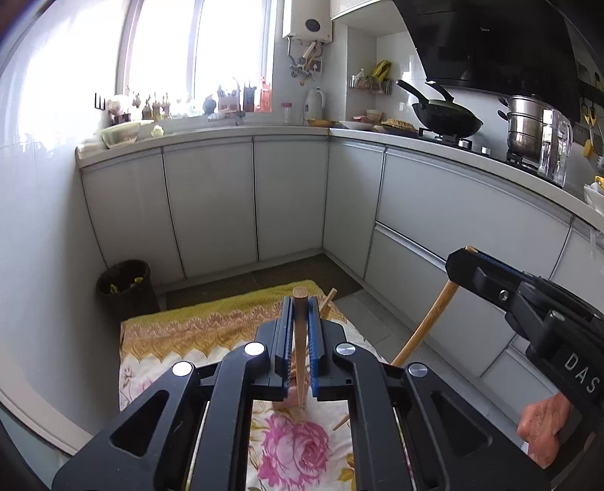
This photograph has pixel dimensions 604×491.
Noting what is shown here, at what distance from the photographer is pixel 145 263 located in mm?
811

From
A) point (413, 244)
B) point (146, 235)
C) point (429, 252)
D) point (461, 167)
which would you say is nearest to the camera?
point (461, 167)

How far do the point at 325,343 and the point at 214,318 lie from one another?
557 millimetres

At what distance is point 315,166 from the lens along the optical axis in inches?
45.28

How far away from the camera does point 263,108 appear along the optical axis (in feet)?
4.512

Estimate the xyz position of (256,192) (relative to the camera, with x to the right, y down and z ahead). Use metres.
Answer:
(-0.217, -0.256, 1.065)

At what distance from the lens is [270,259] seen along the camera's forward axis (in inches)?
51.79

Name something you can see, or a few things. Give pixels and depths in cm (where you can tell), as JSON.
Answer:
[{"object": "flowered cloth", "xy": [211, 332], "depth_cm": 52.7}, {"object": "wooden chopstick", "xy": [300, 351]}]

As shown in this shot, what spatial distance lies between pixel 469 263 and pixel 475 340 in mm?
781

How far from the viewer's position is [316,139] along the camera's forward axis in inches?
42.46

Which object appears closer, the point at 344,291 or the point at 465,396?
the point at 465,396

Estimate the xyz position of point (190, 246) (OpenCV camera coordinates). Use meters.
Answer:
(-0.529, -0.002, 1.017)

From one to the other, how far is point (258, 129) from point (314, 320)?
1004mm

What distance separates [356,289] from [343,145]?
73.9 cm

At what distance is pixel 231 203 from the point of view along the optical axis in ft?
3.367

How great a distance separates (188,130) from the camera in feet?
3.923

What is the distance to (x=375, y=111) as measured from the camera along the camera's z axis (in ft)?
4.401
